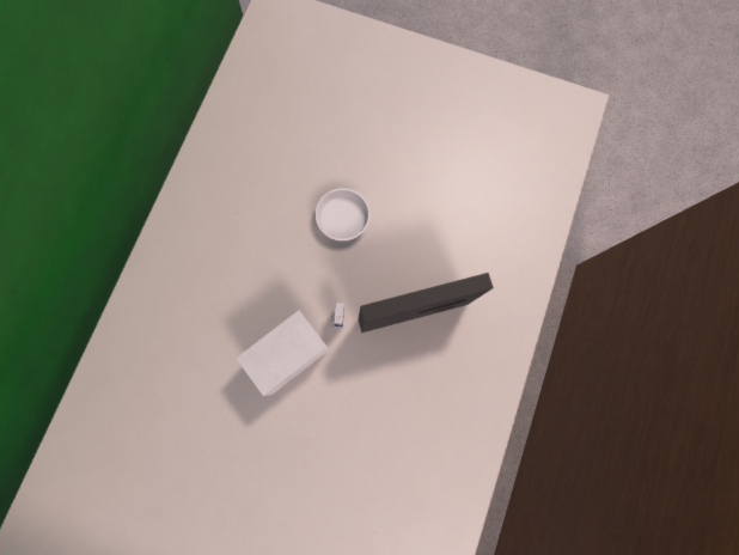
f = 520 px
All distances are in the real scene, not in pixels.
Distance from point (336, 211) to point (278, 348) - 25 centimetres
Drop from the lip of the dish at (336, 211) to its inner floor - 2 centimetres
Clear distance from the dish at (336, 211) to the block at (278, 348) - 13 centimetres
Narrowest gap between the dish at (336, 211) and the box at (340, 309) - 10 centimetres
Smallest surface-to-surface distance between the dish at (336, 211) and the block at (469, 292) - 12 centimetres
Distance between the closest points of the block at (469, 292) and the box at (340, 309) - 2 centimetres
